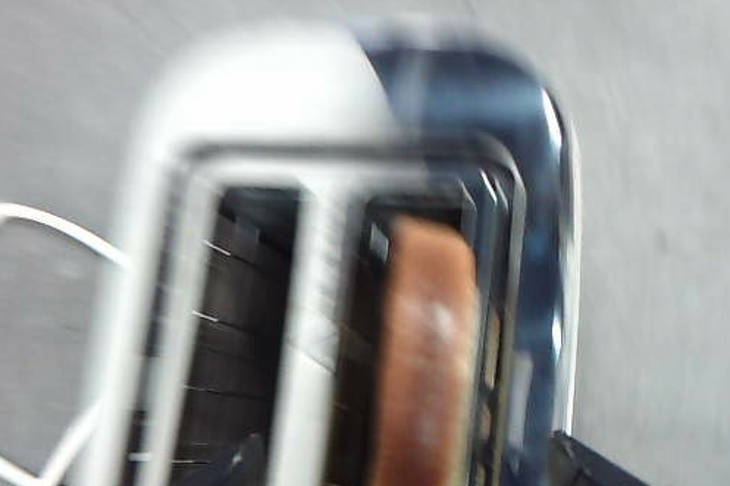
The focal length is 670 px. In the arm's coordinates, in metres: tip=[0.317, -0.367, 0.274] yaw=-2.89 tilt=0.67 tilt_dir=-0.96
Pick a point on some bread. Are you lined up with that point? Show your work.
Bread: at (417, 408)
Spot straight below the gripper: (468, 469)
Offset right in the image ≈ -0.013 m
Offset up in the image ≈ 0.018 m
Image right, in the arm's axes = (cos(yaw), sin(yaw)) = (cos(-2.89), sin(-2.89)) = (-0.969, -0.249)
Image up, in the arm's axes = (-sin(yaw), cos(yaw)) = (0.249, -0.969)
Move = offset right × image right + offset up × image up = -0.013 × (-0.969, -0.249) + 0.018 × (0.249, -0.969) = (0.017, -0.014) m
Goal = tip + move = (0.317, -0.367) + (0.017, -0.014) = (0.334, -0.381) m
Distance to move = √(0.017² + (-0.014)²) = 0.022 m
Lined up (within 0.02 m)? 0.022 ≥ 0.02, so no
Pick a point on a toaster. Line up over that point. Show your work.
Toaster: at (247, 115)
Spot straight below the gripper: (468, 469)
Offset right in the image ≈ -0.074 m
Offset up in the image ≈ 0.125 m
Image right, in the arm's axes = (cos(yaw), sin(yaw)) = (cos(-2.89), sin(-2.89)) = (-0.969, -0.249)
Image up, in the arm's axes = (-sin(yaw), cos(yaw)) = (0.249, -0.969)
Move = offset right × image right + offset up × image up = -0.074 × (-0.969, -0.249) + 0.125 × (0.249, -0.969) = (0.103, -0.103) m
Goal = tip + move = (0.317, -0.367) + (0.103, -0.103) = (0.420, -0.470) m
Distance to move = √(0.103² + (-0.103)²) = 0.146 m
Lined up to begin with (within 0.02 m)? 0.146 ≥ 0.02, so no
